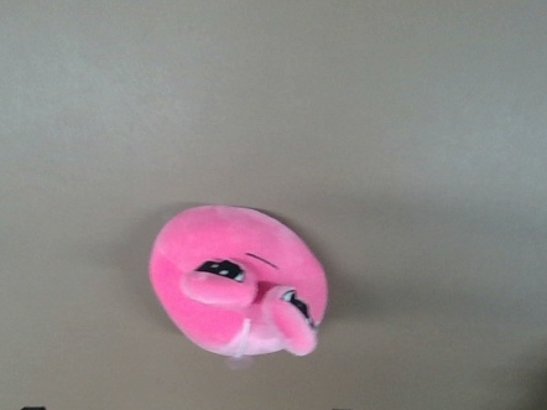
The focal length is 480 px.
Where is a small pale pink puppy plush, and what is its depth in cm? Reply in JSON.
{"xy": [236, 279], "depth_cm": 39.5}
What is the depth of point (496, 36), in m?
0.493
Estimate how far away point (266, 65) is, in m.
0.511
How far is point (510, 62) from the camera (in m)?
0.498
